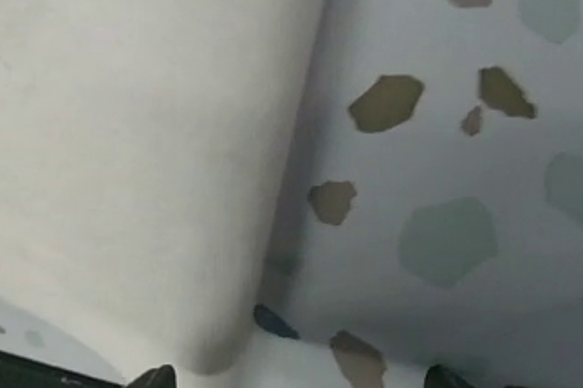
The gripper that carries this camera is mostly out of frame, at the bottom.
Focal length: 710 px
[request] Should the end effector go left or right so it's aligned with the cloth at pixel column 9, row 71? Reply in plain English.
[reply] That's left.
[request] Compute the distance along the gripper's forward axis from the finger tips to the cloth. Reply in plain English.
[reply] That'd be 3.9 cm.
